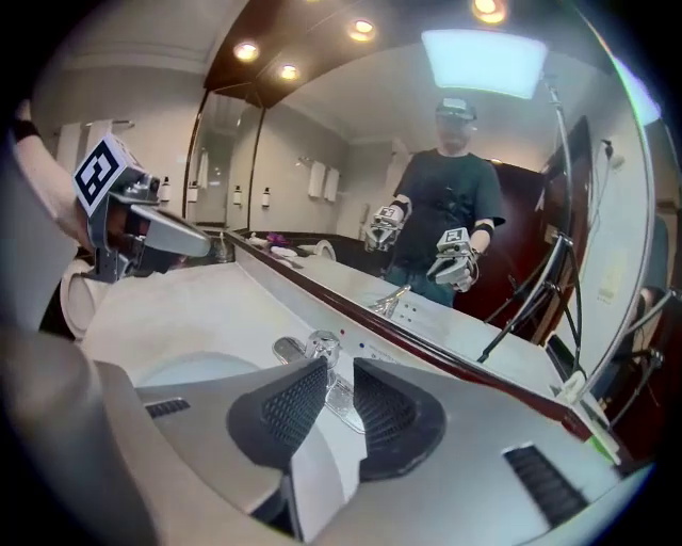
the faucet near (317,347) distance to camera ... 227 millimeters
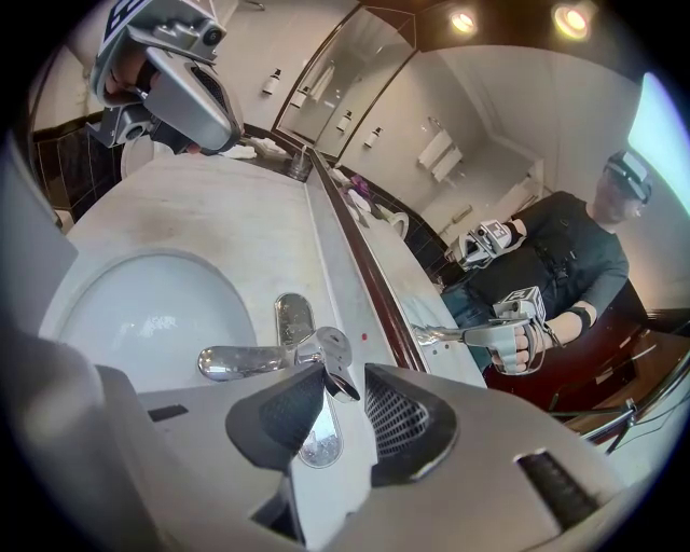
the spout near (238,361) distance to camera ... 113 millimeters
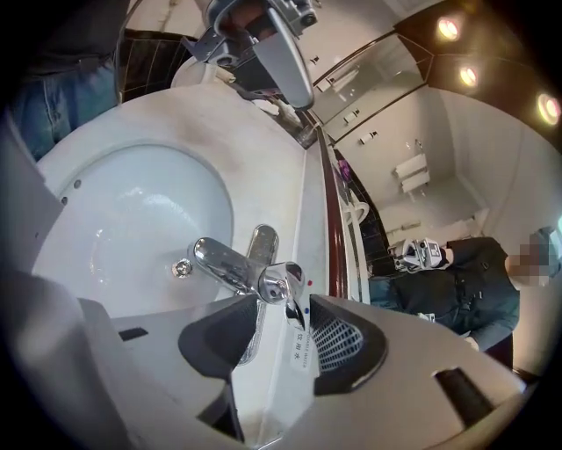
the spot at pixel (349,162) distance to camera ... 1231 millimeters
